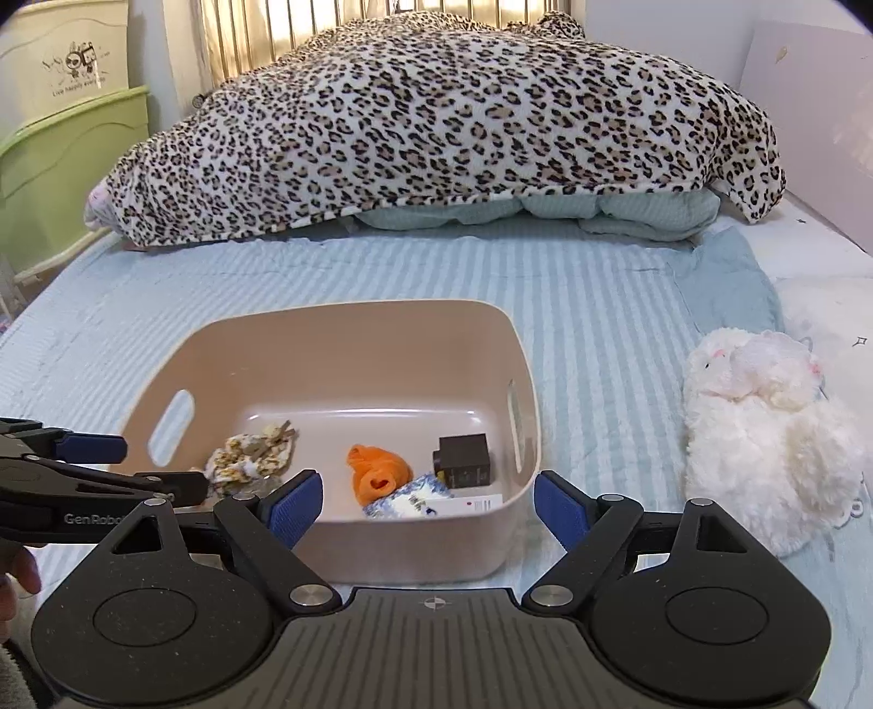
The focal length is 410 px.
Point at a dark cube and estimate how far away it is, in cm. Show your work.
Position in the image: (464, 461)
Opposite edges: (433, 464), (490, 459)
Size in pixels = √((490 − 433)² + (464 − 459)²) = 57 px
Physical size ≈ 4.5 cm
Depth = focal length × physical size / size in pixels = 410 × 4.5 / 57 = 32.4 cm
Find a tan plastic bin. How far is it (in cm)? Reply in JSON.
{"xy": [360, 328], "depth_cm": 34.4}
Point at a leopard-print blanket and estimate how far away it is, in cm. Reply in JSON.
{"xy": [437, 131], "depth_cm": 53.7}
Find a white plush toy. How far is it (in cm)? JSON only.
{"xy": [764, 437], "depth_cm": 22.7}
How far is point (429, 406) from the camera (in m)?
0.38
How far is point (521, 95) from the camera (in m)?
0.49
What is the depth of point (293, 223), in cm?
66.8
